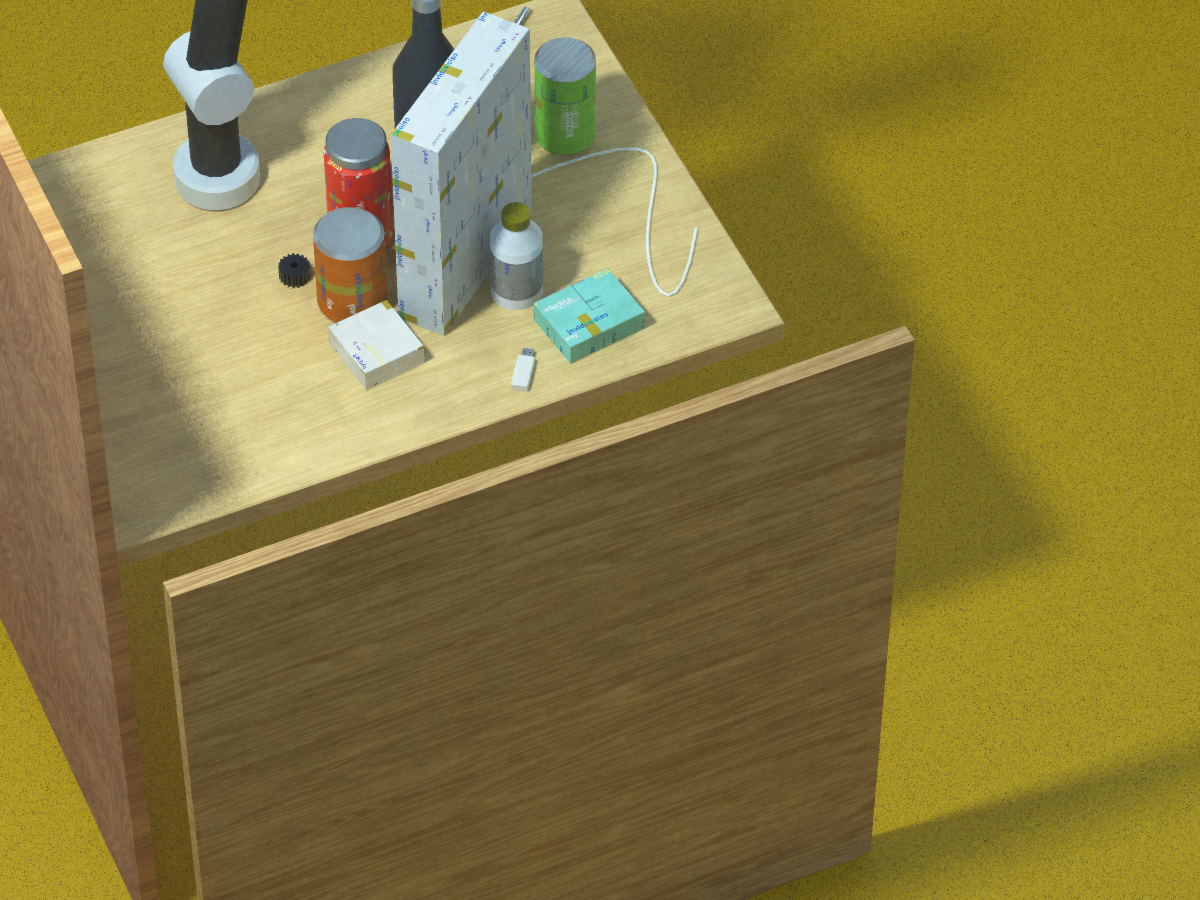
range the box at pixel 589,315 to the surface at 483,249: 0.14 meters
the USB stick at pixel 523,370 z-depth: 4.87 meters
the box at pixel 589,315 distance from lens: 4.90 meters
depth to the surface at 631,401: 5.71 meters
depth reading for the can at pixel 565,96: 5.01 meters
real distance the surface at 568,42 to the USB stick at pixel 523,370: 0.38 meters
the gear at pixel 294,270 distance from viewpoint: 4.95 meters
